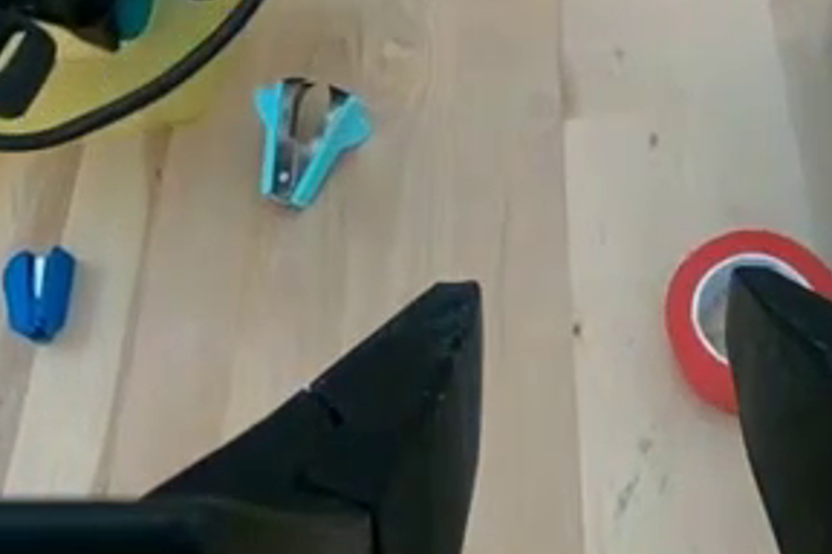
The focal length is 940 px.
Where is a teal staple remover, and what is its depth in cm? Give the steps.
Position in the image: (299, 154)
Opposite edges: (264, 145), (367, 137)
Size in the image = sqrt((367 - 264)^2 + (145 - 137)^2) = 103 px
True size: about 4.5 cm
Distance from the camera = focal length * true size / size in the image = 940 * 4.5 / 103 = 41.1 cm
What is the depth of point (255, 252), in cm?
40.3
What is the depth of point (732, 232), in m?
0.336
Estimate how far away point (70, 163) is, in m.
0.452
